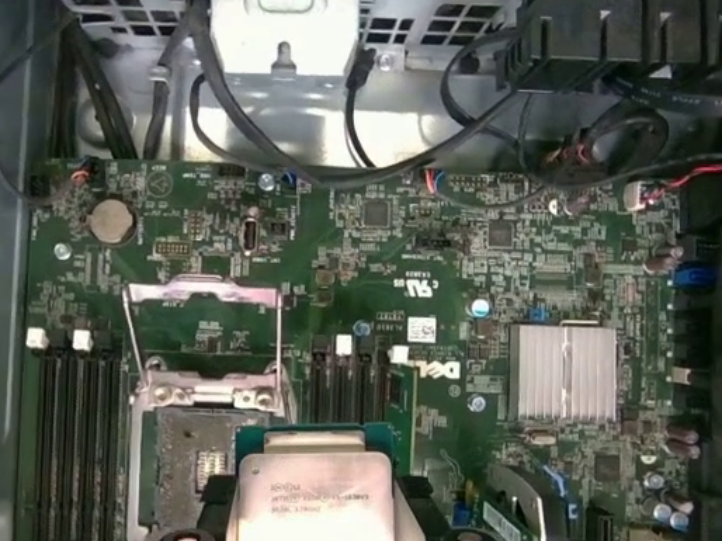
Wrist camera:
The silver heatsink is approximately 5 centimetres in width.
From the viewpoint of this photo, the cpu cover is 26 centimetres away.
